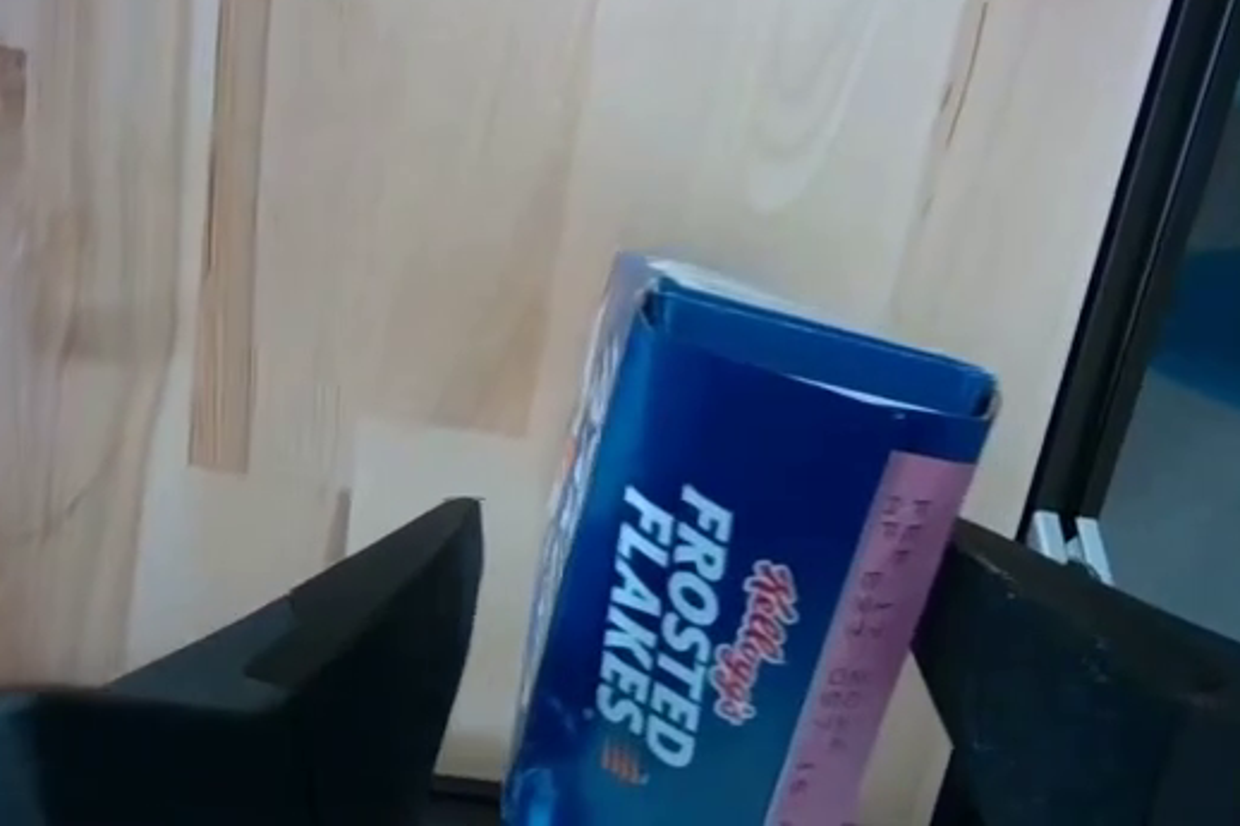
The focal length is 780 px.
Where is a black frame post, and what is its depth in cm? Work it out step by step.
Pixel: (1145, 276)
Edges: (1102, 240), (1180, 263)
Apparent span = sqrt((1180 - 1102)**2 + (263 - 240)**2) = 81 px
Real span ~ 2.2 cm
Depth = focal length * real span / apparent span = 780 * 2.2 / 81 = 21.2 cm
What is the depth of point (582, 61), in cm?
18.9
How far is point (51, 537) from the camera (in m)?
0.21
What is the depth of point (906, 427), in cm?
7.9
